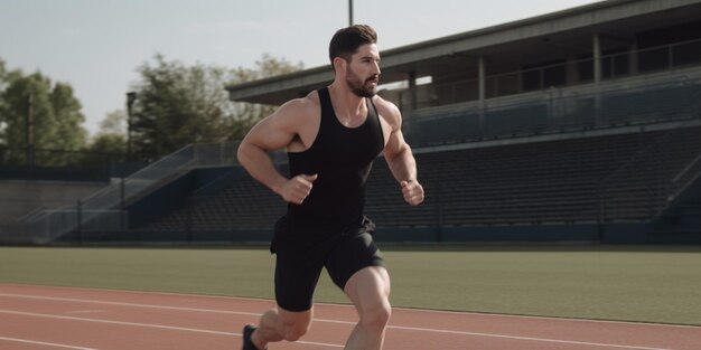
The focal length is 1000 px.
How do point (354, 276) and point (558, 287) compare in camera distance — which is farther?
point (558, 287)

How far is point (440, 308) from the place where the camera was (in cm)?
1167

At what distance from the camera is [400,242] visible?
1337 inches

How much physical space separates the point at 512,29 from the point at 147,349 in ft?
108

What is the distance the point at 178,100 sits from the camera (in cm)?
7562

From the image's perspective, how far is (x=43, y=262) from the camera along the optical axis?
26.1m

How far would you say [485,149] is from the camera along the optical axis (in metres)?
38.3

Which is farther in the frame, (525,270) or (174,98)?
(174,98)

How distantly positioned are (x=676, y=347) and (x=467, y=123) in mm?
31691

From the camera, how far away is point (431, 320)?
33.3ft

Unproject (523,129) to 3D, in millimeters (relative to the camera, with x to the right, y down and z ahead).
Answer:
(6388, -1695, 37000)

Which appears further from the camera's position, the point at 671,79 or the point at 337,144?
the point at 671,79

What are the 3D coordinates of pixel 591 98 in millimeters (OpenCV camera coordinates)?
(8474, -2674, 35188)

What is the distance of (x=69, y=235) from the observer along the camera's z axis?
44.4 m

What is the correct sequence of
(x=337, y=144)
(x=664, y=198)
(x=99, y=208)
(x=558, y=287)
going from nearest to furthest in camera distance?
1. (x=337, y=144)
2. (x=558, y=287)
3. (x=664, y=198)
4. (x=99, y=208)

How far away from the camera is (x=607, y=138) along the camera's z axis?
34.2 meters

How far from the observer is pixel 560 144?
1406 inches

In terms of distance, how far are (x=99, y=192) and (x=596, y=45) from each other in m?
23.7

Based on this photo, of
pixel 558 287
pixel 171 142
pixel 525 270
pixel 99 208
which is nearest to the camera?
pixel 558 287

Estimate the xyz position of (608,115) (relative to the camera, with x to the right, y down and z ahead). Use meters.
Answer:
(8.86, -2.04, 34.41)

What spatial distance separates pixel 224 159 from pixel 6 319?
3811cm

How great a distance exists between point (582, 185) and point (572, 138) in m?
3.86

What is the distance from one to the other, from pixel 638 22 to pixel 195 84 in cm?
4749
